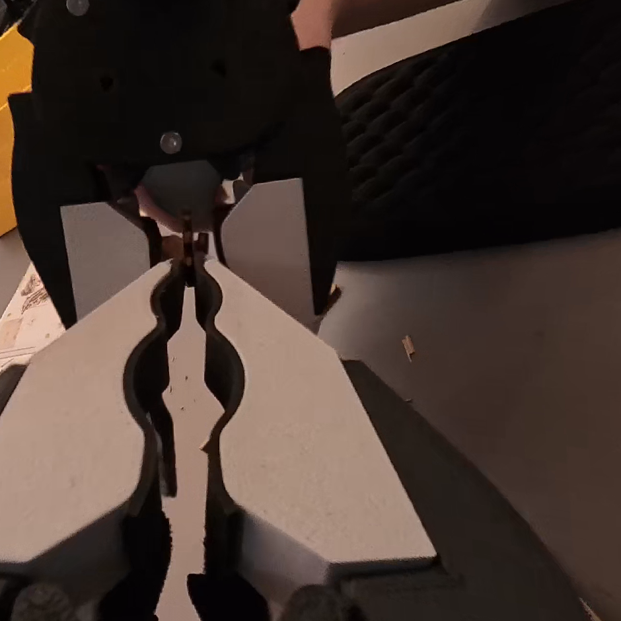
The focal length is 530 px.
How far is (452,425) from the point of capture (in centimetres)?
21.8

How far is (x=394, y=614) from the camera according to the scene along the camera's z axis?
0.062 m

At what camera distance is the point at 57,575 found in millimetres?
60

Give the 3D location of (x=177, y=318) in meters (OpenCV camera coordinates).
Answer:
(-0.034, 0.002, 0.126)

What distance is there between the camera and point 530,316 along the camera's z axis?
0.228m

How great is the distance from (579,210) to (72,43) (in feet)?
0.626

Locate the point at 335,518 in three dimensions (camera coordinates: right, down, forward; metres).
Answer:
(0.002, 0.027, 0.071)

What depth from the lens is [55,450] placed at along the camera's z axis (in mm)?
72

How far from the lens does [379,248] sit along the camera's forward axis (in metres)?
0.266

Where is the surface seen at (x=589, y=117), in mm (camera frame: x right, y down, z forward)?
(104, -76, 241)

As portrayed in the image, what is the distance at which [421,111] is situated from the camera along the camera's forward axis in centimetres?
28.5

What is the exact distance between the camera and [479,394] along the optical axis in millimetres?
219

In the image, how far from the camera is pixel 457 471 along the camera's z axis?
8.2cm
